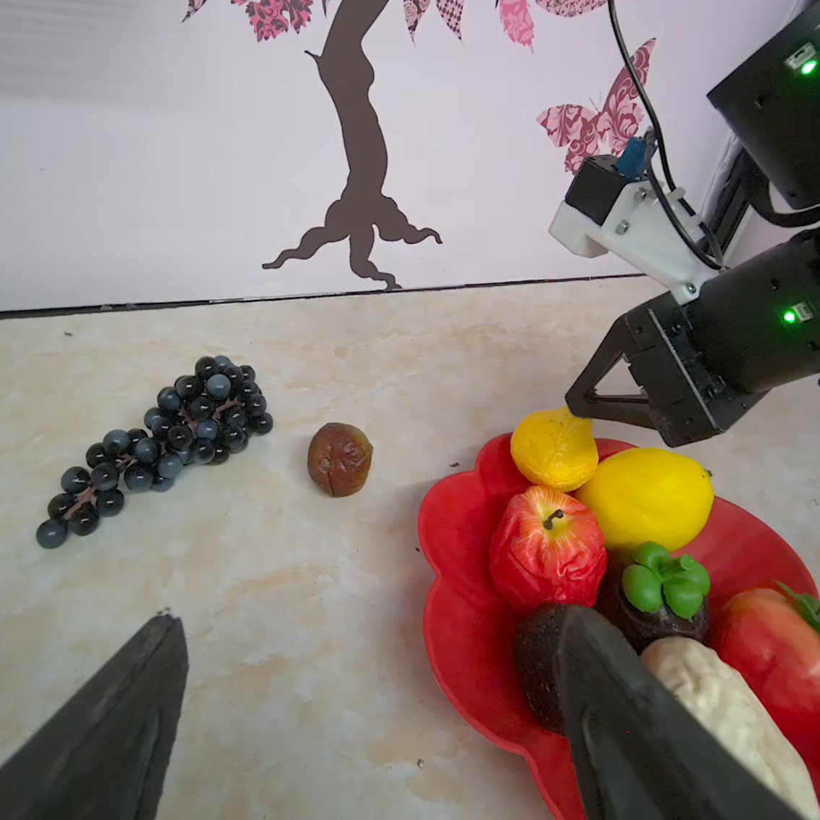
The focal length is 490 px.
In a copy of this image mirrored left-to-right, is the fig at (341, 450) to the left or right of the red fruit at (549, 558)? Right.
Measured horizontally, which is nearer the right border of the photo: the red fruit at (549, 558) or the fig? The red fruit.
